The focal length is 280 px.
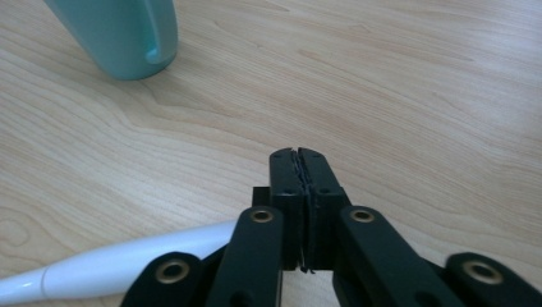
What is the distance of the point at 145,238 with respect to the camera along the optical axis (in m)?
0.146

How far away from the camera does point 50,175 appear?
182 mm

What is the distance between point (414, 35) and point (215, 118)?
0.205 meters

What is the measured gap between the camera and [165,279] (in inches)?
2.13

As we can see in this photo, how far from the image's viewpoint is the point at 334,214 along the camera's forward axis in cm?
7.7

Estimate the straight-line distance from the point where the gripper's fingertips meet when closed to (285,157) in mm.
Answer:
11

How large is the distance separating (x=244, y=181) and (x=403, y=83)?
15.3cm

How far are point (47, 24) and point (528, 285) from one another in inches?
14.94

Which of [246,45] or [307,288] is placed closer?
[307,288]

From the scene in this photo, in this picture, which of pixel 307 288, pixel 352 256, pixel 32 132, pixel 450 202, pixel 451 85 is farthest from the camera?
pixel 451 85

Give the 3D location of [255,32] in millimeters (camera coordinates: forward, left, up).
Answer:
(264, 15, 115)

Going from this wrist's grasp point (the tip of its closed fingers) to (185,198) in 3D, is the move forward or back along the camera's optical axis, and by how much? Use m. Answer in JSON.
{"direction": "forward", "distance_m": 0.060}

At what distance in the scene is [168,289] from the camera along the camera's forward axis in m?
0.051

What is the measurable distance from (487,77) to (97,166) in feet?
1.016

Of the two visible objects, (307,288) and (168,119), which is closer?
(307,288)

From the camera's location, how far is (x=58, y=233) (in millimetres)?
162

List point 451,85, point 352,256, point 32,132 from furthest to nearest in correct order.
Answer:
point 451,85 → point 32,132 → point 352,256

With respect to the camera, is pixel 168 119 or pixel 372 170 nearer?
pixel 372 170

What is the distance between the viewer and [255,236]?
64 mm

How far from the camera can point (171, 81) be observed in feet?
0.752

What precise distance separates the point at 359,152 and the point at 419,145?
1.73 inches

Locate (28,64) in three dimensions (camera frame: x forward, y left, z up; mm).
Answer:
(242, 212, 78)

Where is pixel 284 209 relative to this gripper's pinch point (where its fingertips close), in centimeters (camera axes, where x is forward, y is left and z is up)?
(-3.5, 0.5, -0.9)

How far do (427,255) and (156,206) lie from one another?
0.526 feet

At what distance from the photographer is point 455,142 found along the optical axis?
195 millimetres

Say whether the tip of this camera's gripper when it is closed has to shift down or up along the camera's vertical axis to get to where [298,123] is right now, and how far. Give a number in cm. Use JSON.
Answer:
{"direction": "up", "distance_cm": 2.8}

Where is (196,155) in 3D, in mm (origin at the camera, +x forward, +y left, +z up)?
(190, 51, -2)
